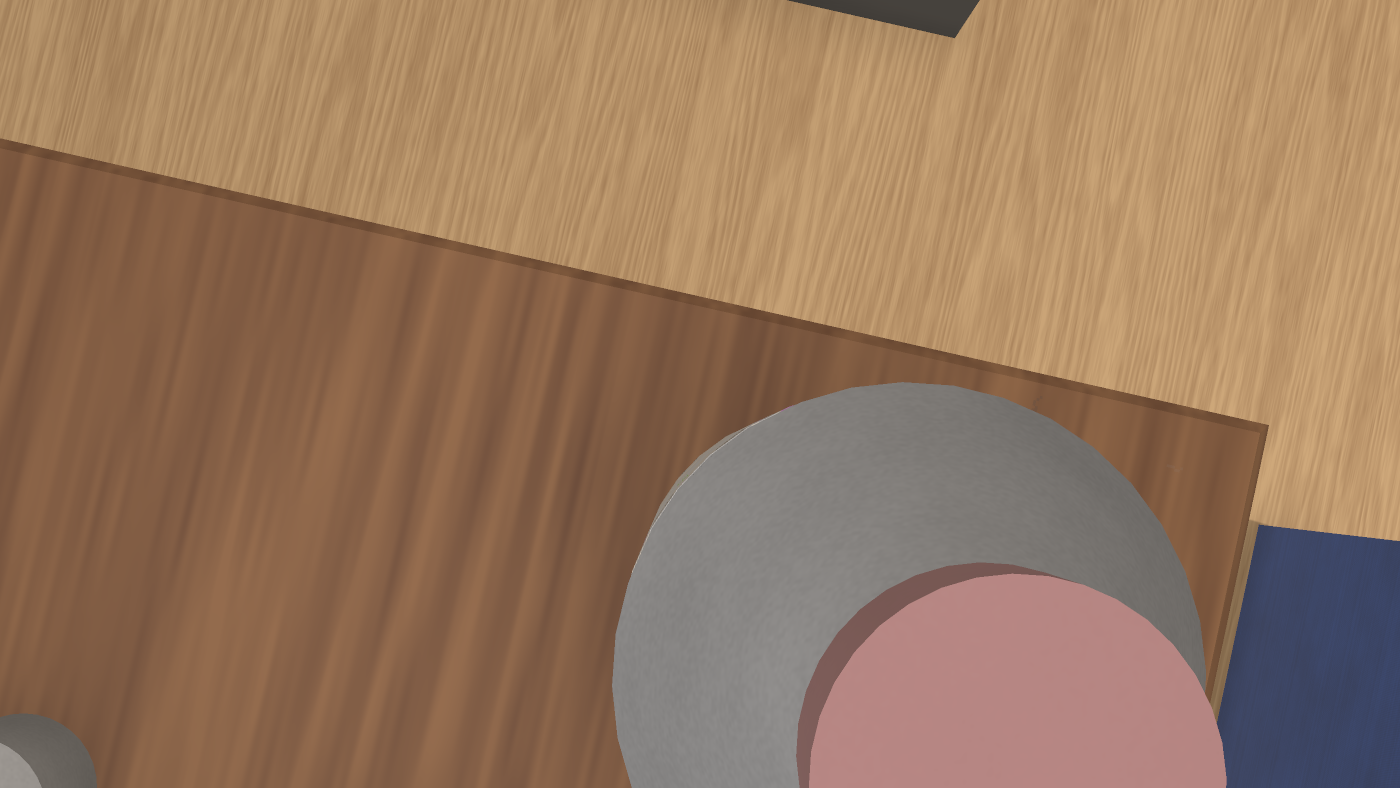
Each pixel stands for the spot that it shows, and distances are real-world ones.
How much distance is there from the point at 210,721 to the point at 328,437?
0.055 m

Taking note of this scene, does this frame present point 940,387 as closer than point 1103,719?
No

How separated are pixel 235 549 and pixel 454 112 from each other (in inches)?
32.07

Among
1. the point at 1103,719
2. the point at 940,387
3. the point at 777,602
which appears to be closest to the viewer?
the point at 1103,719

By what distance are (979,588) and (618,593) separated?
0.621ft

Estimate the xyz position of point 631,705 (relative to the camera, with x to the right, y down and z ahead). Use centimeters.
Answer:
(-0.7, 3.2, 17.2)

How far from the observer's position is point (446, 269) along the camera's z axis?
30.7 centimetres

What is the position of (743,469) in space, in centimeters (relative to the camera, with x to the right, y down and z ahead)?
(0.4, 0.8, 17.1)

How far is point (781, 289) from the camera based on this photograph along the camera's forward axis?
1086 millimetres

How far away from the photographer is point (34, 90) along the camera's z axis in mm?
1085

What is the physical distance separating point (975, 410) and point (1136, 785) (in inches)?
2.32

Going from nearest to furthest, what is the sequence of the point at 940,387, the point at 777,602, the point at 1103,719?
the point at 1103,719, the point at 777,602, the point at 940,387

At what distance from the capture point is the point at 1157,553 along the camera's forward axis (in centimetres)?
17.1

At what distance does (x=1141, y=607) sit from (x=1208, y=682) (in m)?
0.162

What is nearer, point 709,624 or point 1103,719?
point 1103,719

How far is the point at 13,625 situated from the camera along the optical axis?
304 millimetres

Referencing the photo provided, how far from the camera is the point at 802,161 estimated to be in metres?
1.090

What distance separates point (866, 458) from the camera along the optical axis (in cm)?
16.3

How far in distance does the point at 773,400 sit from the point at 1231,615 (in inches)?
33.61

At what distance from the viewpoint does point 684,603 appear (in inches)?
6.49

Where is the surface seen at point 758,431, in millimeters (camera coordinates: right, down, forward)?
(6, 4, 176)

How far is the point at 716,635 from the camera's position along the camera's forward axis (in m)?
0.158
